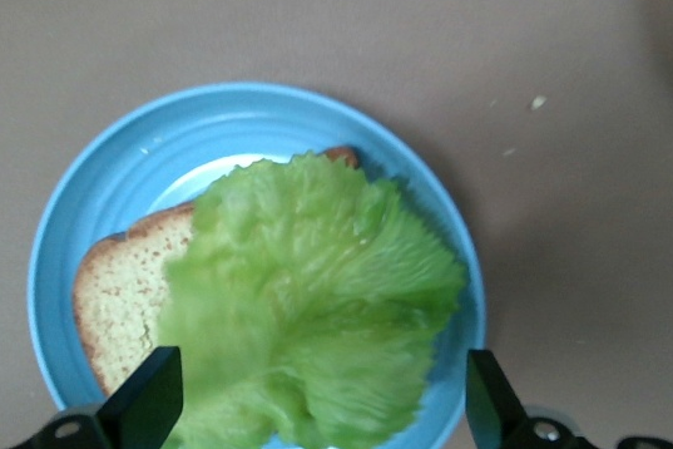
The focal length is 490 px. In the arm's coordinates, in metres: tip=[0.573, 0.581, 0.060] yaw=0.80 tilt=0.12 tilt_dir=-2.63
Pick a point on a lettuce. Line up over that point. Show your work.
Lettuce: pixel (310, 296)
Spot straight below the gripper: (337, 338)
Error right in the image ~ -0.010 m
Error up in the image ~ 0.016 m
Image right, in the arm's axes = (cos(yaw), sin(yaw)) = (cos(0.80), sin(0.80)) = (0.697, 0.717)
Image up, in the arm's axes = (-sin(yaw), cos(yaw)) = (-0.717, 0.697)
Move = error right * image right + error up * image up = -0.010 * (0.697, 0.717) + 0.016 * (-0.717, 0.697) = (-0.018, 0.004) m
New position = tip + move = (0.573, 0.581) + (-0.018, 0.004) = (0.555, 0.585) m
Distance to move = sqrt((-0.018)**2 + 0.004**2) = 0.018 m
Lined up before the move (within 0.02 m)? 0.018 < 0.02, so yes
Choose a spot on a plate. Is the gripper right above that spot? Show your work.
Plate: pixel (89, 188)
Spot straight below the gripper: (337, 338)
Error right in the image ~ -0.114 m
Error up in the image ~ 0.055 m
Image right, in the arm's axes = (cos(yaw), sin(yaw)) = (cos(0.80), sin(0.80)) = (0.697, 0.717)
Image up, in the arm's axes = (-sin(yaw), cos(yaw)) = (-0.717, 0.697)
Move = error right * image right + error up * image up = -0.114 * (0.697, 0.717) + 0.055 * (-0.717, 0.697) = (-0.119, -0.043) m
New position = tip + move = (0.573, 0.581) + (-0.119, -0.043) = (0.454, 0.538) m
Distance to move = sqrt((-0.119)**2 + (-0.043)**2) = 0.127 m
Lined up (within 0.02 m)? 0.127 >= 0.02, so no
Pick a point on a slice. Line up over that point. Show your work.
Slice: pixel (124, 285)
Spot straight below the gripper: (337, 338)
Error right in the image ~ -0.096 m
Error up in the image ~ 0.013 m
Image right, in the arm's axes = (cos(yaw), sin(yaw)) = (cos(0.80), sin(0.80)) = (0.697, 0.717)
Image up, in the arm's axes = (-sin(yaw), cos(yaw)) = (-0.717, 0.697)
Move = error right * image right + error up * image up = -0.096 * (0.697, 0.717) + 0.013 * (-0.717, 0.697) = (-0.076, -0.060) m
New position = tip + move = (0.573, 0.581) + (-0.076, -0.060) = (0.497, 0.521) m
Distance to move = sqrt((-0.076)**2 + (-0.060)**2) = 0.097 m
Lined up before the move (within 0.02 m)? 0.097 >= 0.02, so no
